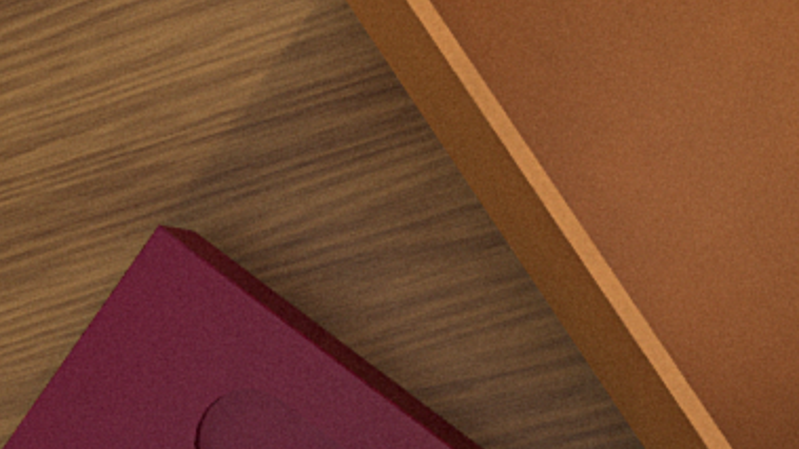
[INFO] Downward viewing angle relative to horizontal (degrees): 85
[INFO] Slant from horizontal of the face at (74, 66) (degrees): 0
